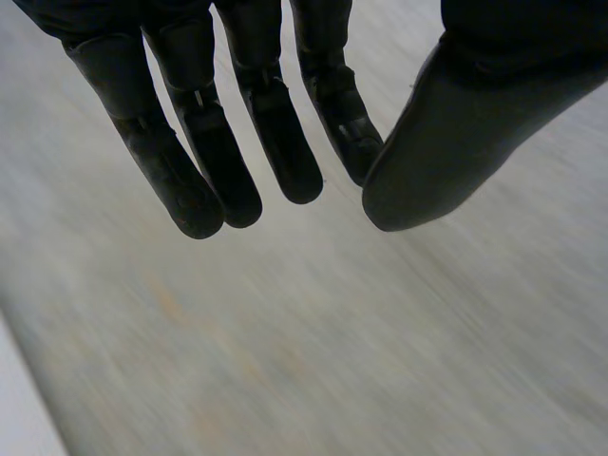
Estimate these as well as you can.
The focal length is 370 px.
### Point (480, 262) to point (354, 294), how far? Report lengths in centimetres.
Around 20.6 cm.

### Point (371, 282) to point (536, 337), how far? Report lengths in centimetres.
Around 25.2 cm.

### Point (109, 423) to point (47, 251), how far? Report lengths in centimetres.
Around 30.4 cm.

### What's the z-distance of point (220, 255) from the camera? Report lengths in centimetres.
Around 60.9 cm.

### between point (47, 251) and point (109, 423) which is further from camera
Point (47, 251).

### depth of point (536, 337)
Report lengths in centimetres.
Around 54.7 cm.

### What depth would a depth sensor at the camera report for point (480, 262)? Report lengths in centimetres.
Around 58.8 cm.

